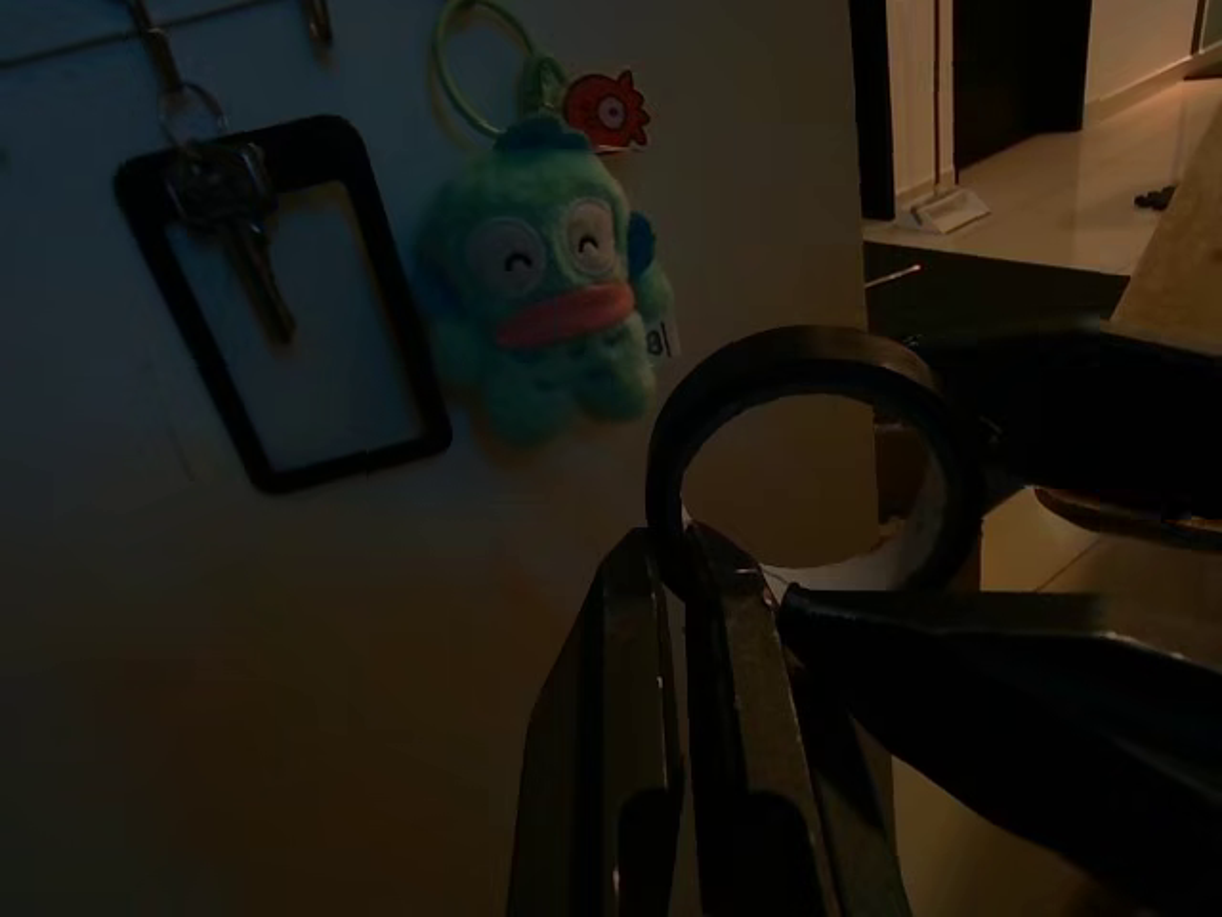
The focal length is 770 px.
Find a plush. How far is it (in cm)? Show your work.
Position in the image: (545, 281)
Edge pixels: (503, 134), (576, 413)
Size in the image = √((576 - 503)² + (413 - 134)²) = 288 px
Physical size ≈ 9.0 cm
Depth = focal length × physical size / size in the image = 770 × 9.0 / 288 = 24.1 cm
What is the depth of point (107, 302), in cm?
21.3
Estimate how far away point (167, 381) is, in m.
0.228
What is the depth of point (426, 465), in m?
0.276
